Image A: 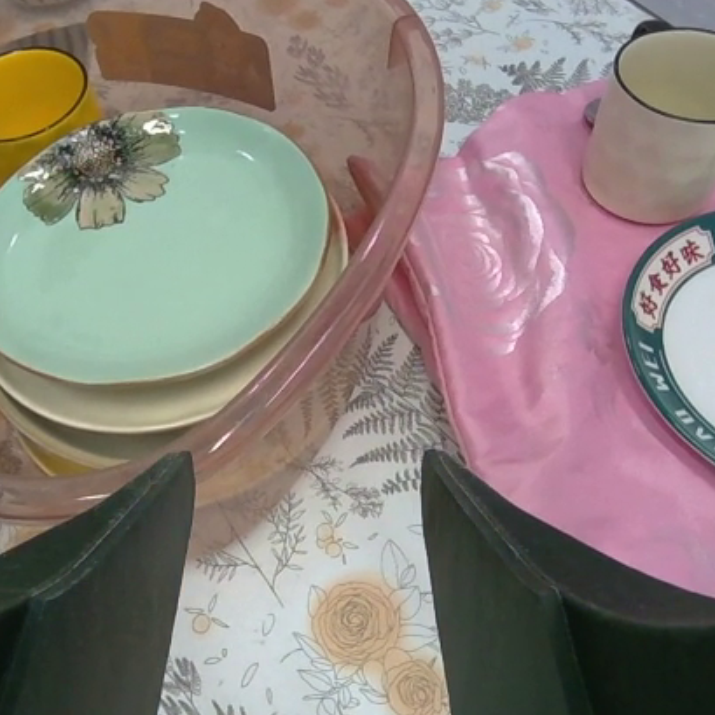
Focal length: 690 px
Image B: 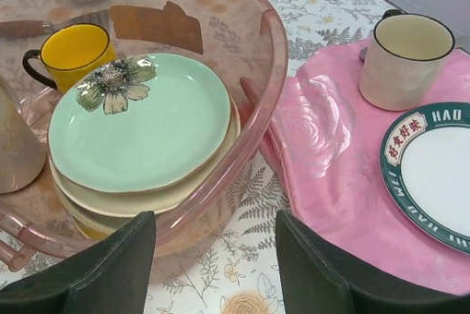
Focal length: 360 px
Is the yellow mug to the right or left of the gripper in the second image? Left.
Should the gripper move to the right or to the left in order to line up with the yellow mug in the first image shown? Left.
